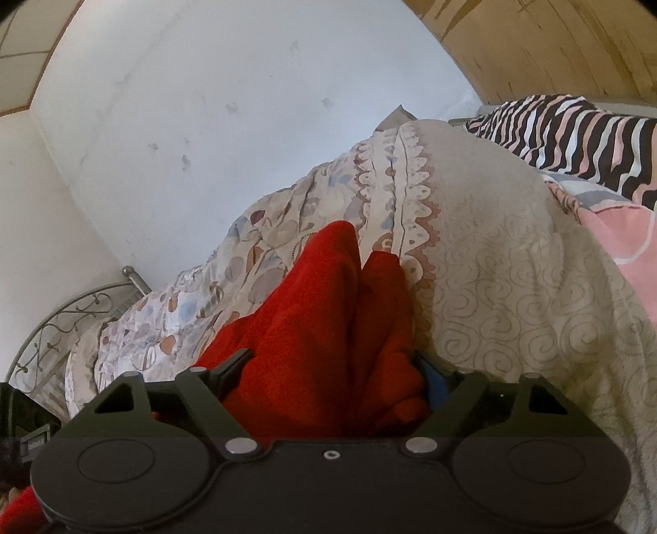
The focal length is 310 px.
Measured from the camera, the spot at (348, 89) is 45.8 inches away.
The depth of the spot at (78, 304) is 54.1 inches.
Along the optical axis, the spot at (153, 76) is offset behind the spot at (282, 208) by 21.0 inches.
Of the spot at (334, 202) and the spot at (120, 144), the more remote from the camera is the spot at (120, 144).
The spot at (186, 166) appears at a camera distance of 56.7 inches.
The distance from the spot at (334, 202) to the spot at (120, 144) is 67.9 inches.
